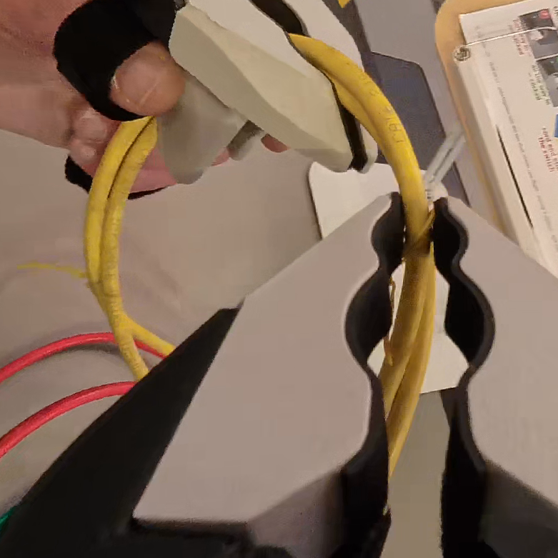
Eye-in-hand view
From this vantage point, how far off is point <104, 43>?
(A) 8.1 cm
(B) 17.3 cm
(B) 17.3 cm
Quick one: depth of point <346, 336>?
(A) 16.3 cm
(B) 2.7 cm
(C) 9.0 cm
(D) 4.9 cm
(C) 9.0 cm
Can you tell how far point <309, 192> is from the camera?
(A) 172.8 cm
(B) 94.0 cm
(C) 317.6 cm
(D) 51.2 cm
(D) 51.2 cm
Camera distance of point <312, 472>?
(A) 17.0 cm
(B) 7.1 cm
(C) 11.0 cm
(B) 7.1 cm
